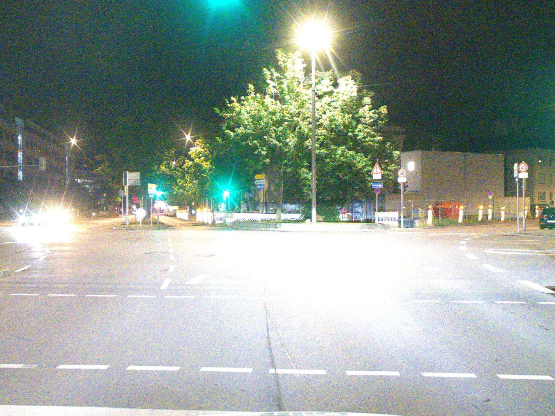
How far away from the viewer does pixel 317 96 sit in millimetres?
43600

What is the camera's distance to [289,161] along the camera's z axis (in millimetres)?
38744

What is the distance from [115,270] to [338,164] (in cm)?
3031

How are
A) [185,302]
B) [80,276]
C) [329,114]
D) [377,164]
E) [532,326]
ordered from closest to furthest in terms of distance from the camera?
[532,326] → [185,302] → [80,276] → [329,114] → [377,164]

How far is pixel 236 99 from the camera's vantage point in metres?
42.1

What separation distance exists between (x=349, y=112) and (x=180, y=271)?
32.8m

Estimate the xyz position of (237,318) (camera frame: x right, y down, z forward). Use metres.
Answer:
(-0.57, 1.48, 7.89)

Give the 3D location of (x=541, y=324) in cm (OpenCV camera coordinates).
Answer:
(350, 147, 745)

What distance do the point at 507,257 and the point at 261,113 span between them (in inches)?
1007

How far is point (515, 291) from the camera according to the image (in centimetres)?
1036

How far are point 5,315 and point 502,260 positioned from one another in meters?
12.6

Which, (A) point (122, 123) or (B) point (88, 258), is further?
(A) point (122, 123)

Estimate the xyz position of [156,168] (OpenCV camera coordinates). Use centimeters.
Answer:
(-1520, -475, 7043)

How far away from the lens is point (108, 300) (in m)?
9.37

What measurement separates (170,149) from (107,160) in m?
6.99

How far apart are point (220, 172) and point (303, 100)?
57.5ft

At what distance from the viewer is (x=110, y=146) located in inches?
2307

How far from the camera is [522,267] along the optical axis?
46.1 ft

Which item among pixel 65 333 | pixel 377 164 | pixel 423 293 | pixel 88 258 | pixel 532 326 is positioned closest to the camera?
pixel 65 333

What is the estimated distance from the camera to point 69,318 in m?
7.78

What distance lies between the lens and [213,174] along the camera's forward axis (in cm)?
5607

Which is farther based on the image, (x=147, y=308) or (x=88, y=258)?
(x=88, y=258)

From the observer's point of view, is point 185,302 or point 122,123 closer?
point 185,302
